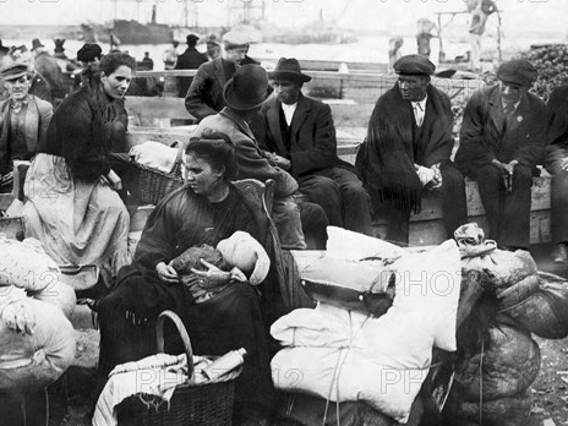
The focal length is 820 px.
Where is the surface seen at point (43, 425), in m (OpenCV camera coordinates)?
(-1.12, 0.99, 3.80)

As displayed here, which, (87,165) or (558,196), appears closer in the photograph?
(87,165)

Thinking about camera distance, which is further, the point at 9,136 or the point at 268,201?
the point at 9,136

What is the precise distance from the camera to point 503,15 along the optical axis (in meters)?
5.53

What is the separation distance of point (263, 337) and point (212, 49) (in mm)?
5764

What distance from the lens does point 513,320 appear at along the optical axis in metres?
3.96

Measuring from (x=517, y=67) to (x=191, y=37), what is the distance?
156 inches

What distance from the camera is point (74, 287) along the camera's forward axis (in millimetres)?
4746

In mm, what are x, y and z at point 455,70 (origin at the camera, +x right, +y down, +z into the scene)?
(1827, -1516, 8848)

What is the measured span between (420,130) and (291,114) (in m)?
0.87

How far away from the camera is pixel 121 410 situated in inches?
142

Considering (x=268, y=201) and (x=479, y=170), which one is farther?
(x=479, y=170)

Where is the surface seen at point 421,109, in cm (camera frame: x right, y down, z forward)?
(93, -70, 561)

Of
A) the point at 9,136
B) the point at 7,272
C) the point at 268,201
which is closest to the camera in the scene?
the point at 7,272

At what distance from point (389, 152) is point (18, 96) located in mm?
2533

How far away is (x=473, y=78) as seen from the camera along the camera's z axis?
8.13m

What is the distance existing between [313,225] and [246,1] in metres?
1.46

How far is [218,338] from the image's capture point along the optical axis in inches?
157

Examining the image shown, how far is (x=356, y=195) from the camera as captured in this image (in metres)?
5.41

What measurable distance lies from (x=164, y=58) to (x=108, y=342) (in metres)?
7.45

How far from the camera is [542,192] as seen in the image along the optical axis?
587 centimetres

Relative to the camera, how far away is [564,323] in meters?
4.00

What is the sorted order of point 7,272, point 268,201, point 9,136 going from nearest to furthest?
1. point 7,272
2. point 268,201
3. point 9,136
